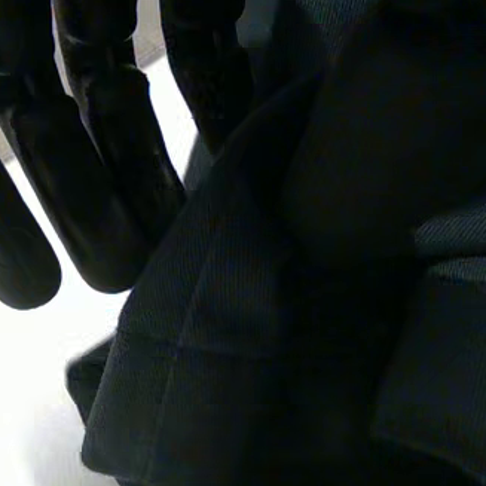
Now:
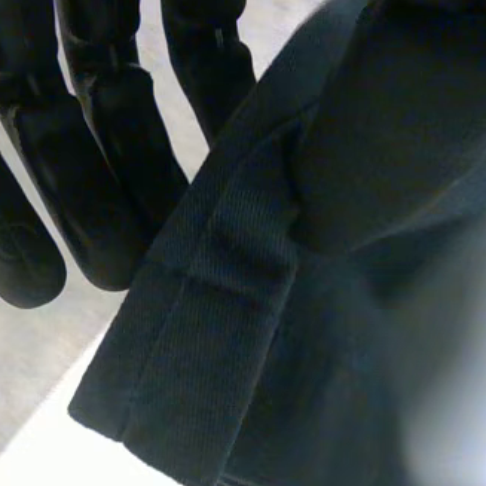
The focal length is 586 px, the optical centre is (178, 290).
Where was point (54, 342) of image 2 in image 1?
hidden
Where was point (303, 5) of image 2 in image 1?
out of view
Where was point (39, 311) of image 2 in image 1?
hidden
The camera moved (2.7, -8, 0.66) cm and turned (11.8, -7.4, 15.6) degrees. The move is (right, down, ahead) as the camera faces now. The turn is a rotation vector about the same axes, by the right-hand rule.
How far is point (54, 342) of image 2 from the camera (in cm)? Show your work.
Same point in image 1: hidden, so can't triangulate
Depth ≈ 65.6 cm
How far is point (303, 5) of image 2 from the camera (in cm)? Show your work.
Same point in image 1: out of view, so can't triangulate
Depth ≈ 79.8 cm
